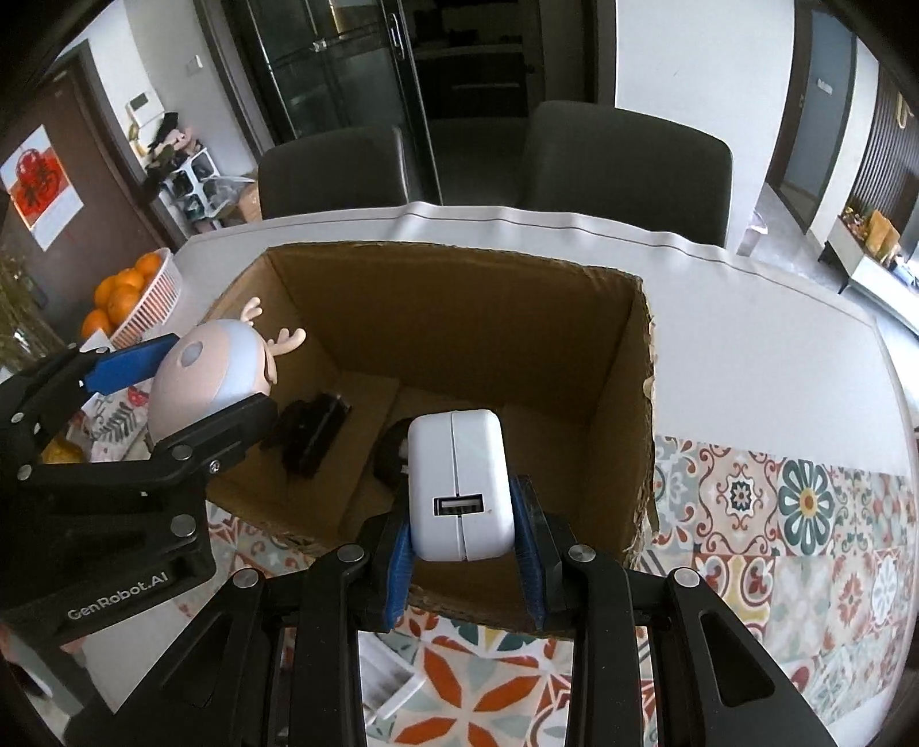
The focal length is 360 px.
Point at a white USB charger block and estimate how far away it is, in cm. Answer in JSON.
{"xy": [458, 468], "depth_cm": 9.6}
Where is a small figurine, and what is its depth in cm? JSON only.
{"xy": [221, 364], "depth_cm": 11.3}
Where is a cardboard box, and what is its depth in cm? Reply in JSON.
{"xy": [409, 328], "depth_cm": 22.4}
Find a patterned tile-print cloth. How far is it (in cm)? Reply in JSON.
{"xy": [729, 507], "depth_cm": 21.6}
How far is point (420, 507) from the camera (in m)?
0.093
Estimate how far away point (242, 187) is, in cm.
126.3
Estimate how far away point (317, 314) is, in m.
0.240
